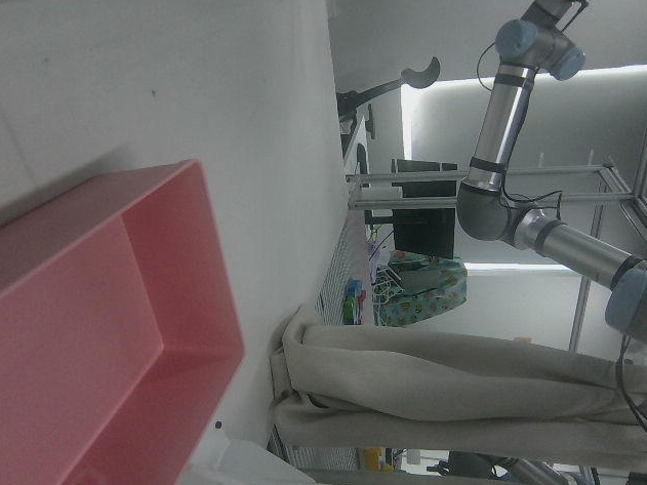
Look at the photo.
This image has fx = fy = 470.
Which one is more in the foreground, the spot at column 599, row 170 or the spot at column 461, row 427? The spot at column 461, row 427
Please report the distance between the lens and the spot at column 30, row 247. 29.5 cm
Need depth of the spot at column 288, row 128 from the camera. 101.8 cm
depth check: the spot at column 574, row 366 vs the spot at column 16, row 300, which is farther The spot at column 574, row 366
Where along the depth axis is the spot at column 544, row 391, counting from the camera? 84.6 cm
Please give distance of the spot at column 30, row 247 from the spot at column 461, row 427. 78.6 cm
